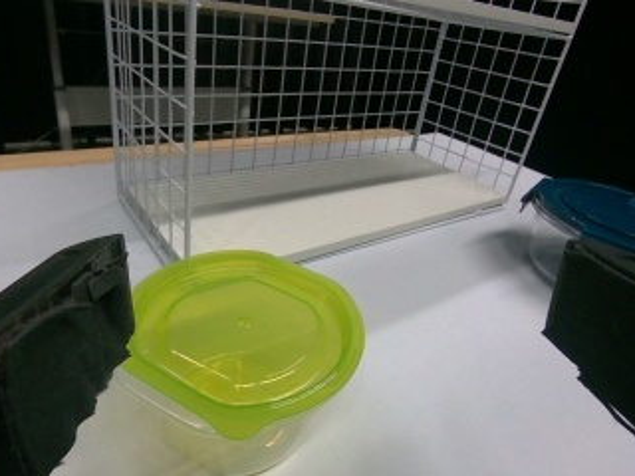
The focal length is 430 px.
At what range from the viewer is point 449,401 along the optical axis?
249 millimetres

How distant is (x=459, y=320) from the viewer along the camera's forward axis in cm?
31.6

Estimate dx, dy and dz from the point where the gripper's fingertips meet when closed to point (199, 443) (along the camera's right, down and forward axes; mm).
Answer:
(-61, 90, 87)

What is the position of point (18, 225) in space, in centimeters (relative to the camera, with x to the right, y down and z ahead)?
(-23.7, -1.0, 33.0)

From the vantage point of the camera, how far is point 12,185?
0.39 m

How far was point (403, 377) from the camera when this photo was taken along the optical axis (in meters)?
0.26

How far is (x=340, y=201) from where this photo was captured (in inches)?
16.88

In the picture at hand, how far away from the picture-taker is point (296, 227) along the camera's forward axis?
370 mm

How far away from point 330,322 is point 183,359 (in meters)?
0.07

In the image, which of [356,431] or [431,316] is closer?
[356,431]

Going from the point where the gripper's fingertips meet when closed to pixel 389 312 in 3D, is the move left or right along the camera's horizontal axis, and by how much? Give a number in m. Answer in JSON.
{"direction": "right", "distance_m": 0.047}

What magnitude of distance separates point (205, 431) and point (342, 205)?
26.2cm

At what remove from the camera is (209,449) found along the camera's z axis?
0.20 meters

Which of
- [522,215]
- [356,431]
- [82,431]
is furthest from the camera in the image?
[522,215]

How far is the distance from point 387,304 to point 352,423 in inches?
4.37

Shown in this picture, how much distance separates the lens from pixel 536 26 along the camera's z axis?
38.8 cm

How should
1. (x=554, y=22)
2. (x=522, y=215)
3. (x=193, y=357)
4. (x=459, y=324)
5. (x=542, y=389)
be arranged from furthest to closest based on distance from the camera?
1. (x=522, y=215)
2. (x=554, y=22)
3. (x=459, y=324)
4. (x=542, y=389)
5. (x=193, y=357)

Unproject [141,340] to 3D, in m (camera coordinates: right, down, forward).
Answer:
(-0.071, 0.041, 0.171)

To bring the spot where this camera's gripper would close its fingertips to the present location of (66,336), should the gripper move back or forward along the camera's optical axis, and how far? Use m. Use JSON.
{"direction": "back", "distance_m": 0.047}

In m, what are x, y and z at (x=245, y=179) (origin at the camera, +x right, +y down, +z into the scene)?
(-0.074, -0.060, 0.439)

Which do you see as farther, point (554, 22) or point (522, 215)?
point (522, 215)

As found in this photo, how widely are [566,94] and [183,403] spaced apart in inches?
50.05

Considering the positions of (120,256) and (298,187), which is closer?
(120,256)

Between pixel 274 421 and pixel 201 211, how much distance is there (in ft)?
0.82

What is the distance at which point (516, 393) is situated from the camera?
10.33 inches

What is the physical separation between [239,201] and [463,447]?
26.5 cm

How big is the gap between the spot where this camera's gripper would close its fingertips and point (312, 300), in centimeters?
10.3
